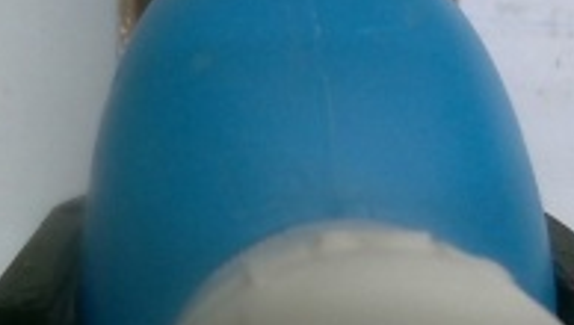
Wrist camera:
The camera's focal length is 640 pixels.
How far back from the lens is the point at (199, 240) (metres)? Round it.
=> 0.07 m
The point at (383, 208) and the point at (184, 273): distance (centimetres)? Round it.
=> 2 cm
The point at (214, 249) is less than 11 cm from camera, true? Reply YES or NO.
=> YES
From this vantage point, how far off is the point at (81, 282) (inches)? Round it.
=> 3 in
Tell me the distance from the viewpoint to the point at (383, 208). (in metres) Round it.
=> 0.07 m
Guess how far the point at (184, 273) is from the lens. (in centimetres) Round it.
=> 7 cm
